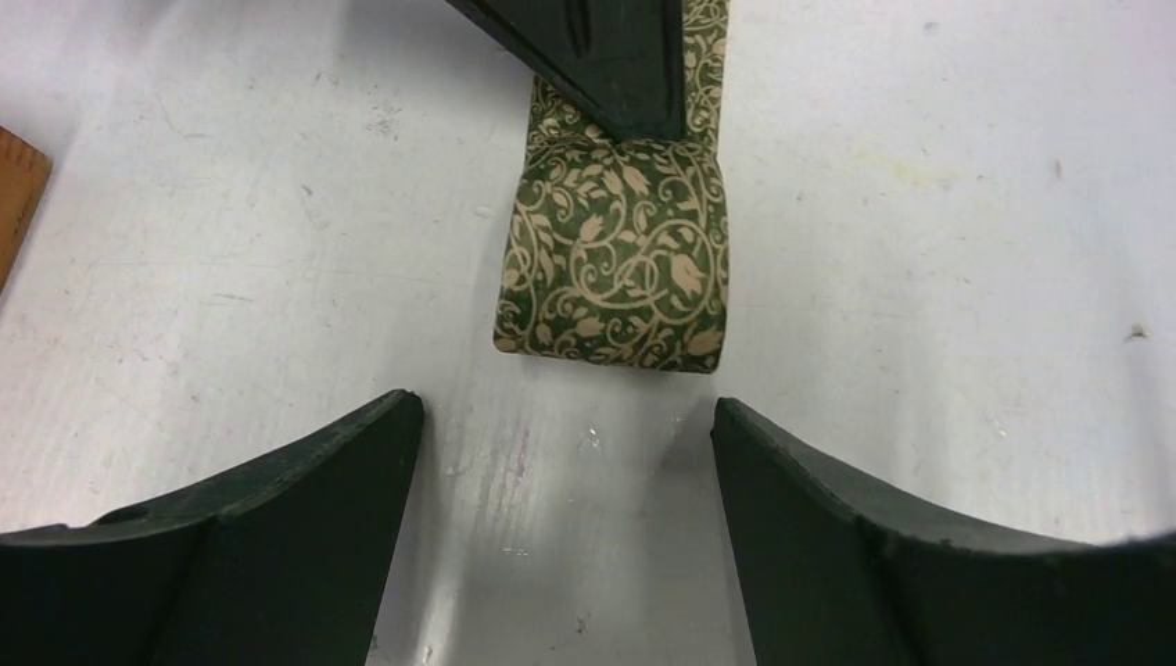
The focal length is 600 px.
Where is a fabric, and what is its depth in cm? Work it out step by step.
Pixel: (615, 264)
Edges: (524, 169), (723, 187)
Apparent span = sqrt((723 - 524)^2 + (187 - 169)^2) = 200 px
Real span: about 4.2 cm
Depth = focal length * real span / apparent span = 600 * 4.2 / 200 = 12.6 cm
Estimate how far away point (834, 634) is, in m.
0.078
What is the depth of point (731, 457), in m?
0.133
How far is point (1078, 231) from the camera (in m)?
0.166
